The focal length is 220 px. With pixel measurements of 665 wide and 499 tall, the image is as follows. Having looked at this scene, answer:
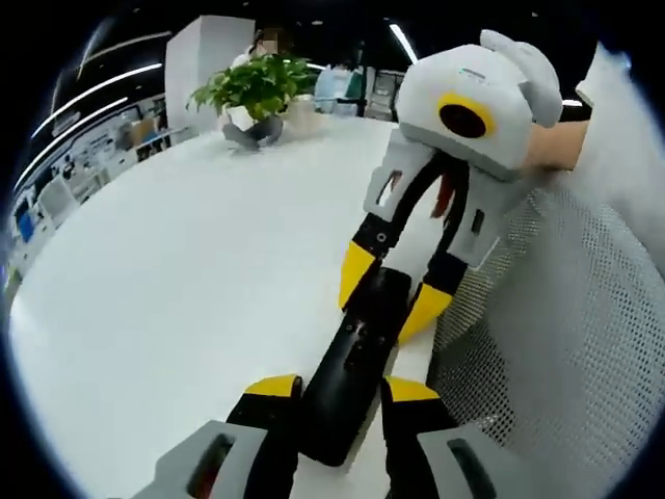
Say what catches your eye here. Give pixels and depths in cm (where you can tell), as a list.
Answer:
- white table [177, 281]: 17.2 cm
- black remote [348, 369]: 12.1 cm
- potted plant [249, 88]

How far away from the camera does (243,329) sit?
15.0cm

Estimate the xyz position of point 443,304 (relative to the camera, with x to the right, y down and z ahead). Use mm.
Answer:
(67, 24, 135)

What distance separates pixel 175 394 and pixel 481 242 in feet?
0.763

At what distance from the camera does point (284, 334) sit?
0.497 ft

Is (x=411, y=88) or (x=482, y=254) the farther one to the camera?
(x=482, y=254)

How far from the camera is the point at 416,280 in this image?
200 millimetres

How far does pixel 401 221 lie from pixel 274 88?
1.888ft

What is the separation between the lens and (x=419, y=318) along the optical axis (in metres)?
0.142

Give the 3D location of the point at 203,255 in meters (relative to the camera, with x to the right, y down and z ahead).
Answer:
(-0.151, -0.013, 0.201)

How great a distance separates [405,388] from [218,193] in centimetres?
36.0

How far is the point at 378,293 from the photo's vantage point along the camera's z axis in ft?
0.533

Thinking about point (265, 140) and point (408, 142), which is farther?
point (265, 140)

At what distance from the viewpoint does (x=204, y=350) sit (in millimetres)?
131

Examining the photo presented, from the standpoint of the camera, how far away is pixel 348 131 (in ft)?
2.411

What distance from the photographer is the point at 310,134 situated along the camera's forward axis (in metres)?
0.636

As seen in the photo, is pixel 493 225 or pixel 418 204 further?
pixel 418 204

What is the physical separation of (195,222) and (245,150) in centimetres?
35.3
